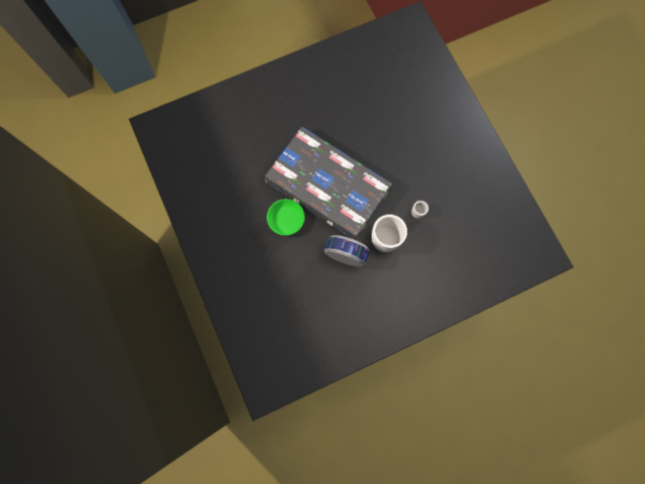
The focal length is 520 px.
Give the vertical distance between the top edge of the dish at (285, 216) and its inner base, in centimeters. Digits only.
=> 2.1
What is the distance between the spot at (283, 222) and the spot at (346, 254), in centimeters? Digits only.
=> 17.0
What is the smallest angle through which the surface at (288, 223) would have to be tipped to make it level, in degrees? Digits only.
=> 0
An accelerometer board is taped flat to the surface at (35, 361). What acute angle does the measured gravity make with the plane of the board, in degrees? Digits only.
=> 0
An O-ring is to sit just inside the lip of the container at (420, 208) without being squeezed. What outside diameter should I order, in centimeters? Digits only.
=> 2.5
